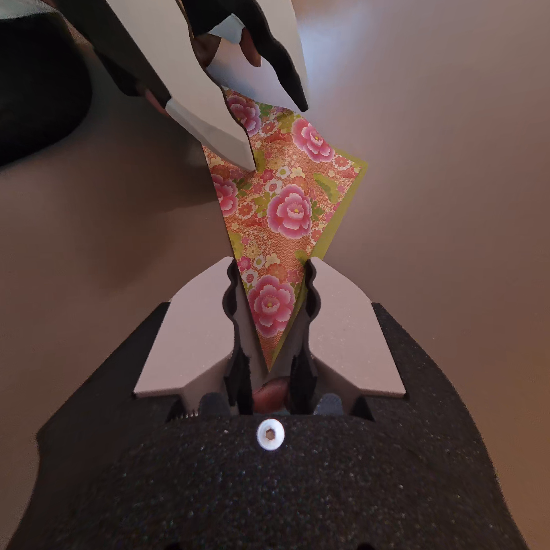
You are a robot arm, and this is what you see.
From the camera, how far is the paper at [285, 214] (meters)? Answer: 0.141 meters
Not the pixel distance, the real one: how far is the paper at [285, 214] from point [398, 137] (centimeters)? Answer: 10.7 centimeters
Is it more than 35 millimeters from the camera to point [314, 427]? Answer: Yes
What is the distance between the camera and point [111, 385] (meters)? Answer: 0.063 meters
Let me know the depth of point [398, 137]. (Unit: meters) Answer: 0.167 meters
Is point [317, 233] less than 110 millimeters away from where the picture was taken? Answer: No
